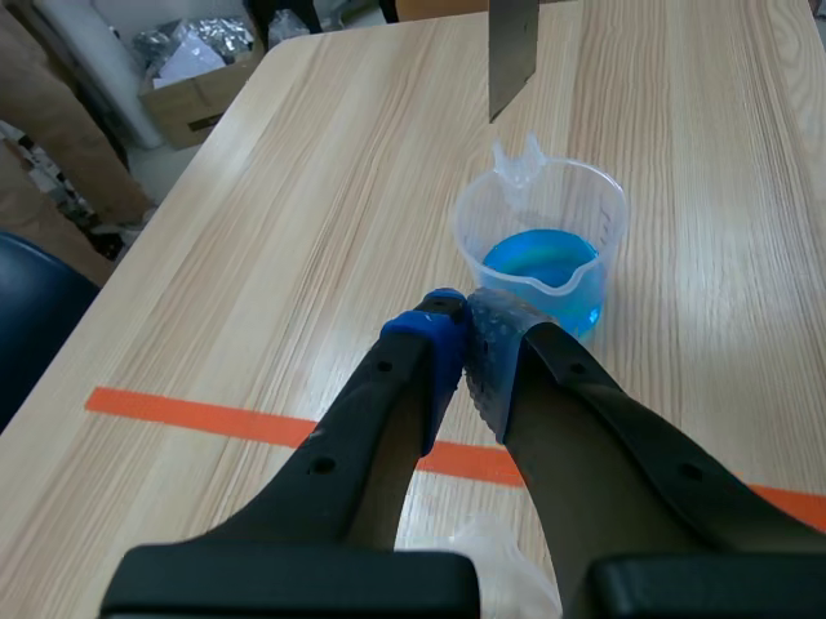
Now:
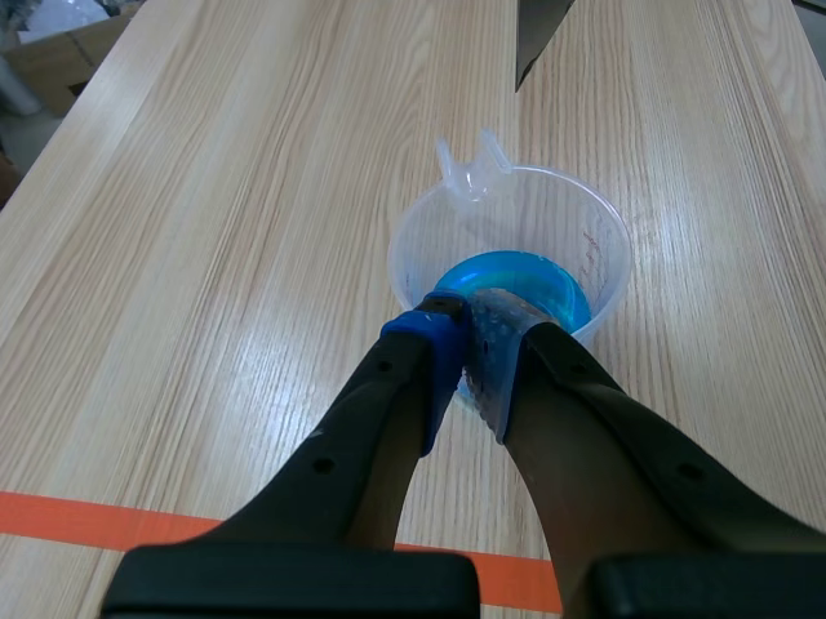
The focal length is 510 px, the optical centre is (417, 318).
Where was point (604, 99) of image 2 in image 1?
[642, 120]
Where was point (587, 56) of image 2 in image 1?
[631, 85]
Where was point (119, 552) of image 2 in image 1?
[241, 439]
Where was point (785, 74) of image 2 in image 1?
[806, 96]
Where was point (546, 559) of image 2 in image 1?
hidden
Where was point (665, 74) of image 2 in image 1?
[698, 98]
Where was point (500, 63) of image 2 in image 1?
[555, 92]
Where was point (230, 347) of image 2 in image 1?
[327, 303]
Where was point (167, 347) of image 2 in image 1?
[279, 302]
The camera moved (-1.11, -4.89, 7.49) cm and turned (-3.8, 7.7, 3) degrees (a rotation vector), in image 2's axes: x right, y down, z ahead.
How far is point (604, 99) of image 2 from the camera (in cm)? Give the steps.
In image 1: (642, 120)
Lens distortion: small
Corrected for the turn = (642, 120) rotated by (3.8, -7.7, -3) degrees = (558, 81)
Disparity in x = 558 - 604 = -46 px
Pixels from centre = 558 - 417 = 141 px
Depth = (focal length * move right - pixels from centre * move ahead) / disparity = (510 * (-1.11) - 141 * 7.49) / (-46) = (-566.1 - 1056.09) / (-46) = -1622.19 / (-46) = 35.3 cm
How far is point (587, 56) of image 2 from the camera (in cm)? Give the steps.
In image 1: (631, 85)
Lens distortion: small
Corrected for the turn = (631, 85) rotated by (3.8, -7.7, -3) degrees = (547, 45)
Disparity in x = 547 - 587 = -40 px
Pixels from centre = 547 - 417 = 130 px
Depth = (focal length * move right - pixels from centre * move ahead) / disparity = (510 * (-1.11) - 130 * 7.49) / (-40) = (-566.1 - 973.7) / (-40) = -1539.8 / (-40) = 38.5 cm
